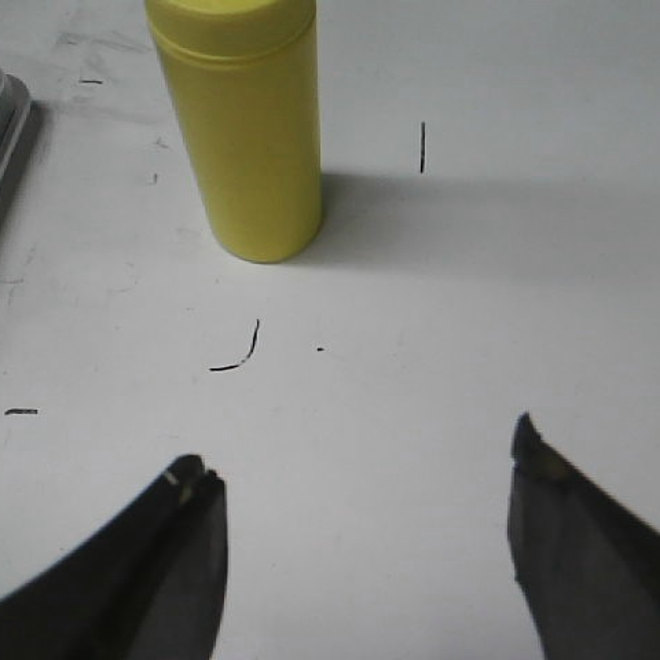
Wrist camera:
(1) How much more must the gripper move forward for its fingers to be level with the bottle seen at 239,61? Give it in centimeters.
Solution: Around 15.9 centimeters forward.
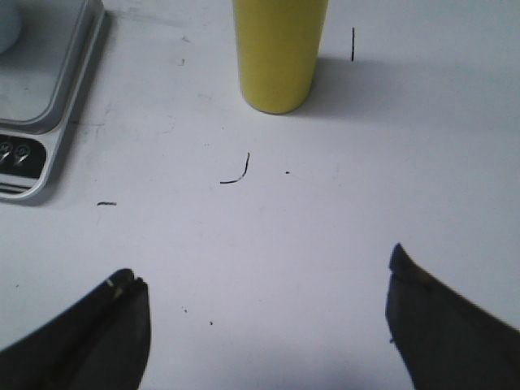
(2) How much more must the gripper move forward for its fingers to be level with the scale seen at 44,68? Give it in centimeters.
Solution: Around 23.4 centimeters forward.
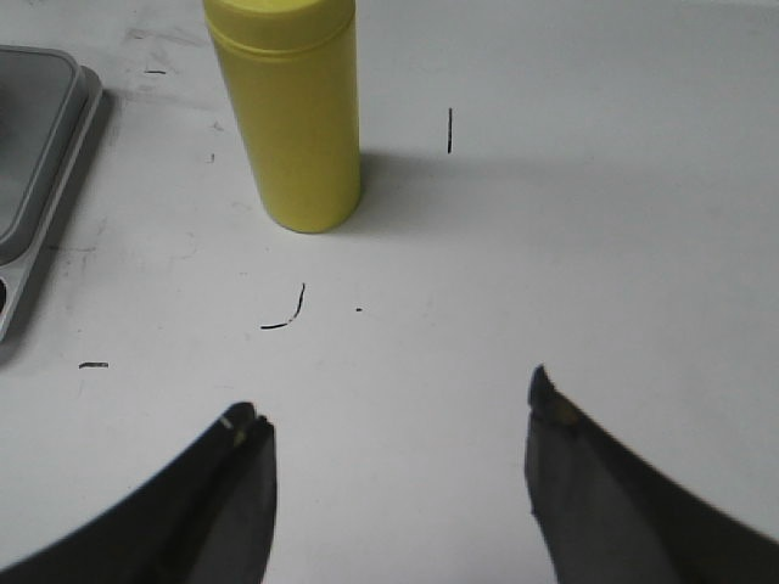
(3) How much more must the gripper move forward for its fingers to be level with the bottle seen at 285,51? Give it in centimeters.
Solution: Around 15.9 centimeters forward.
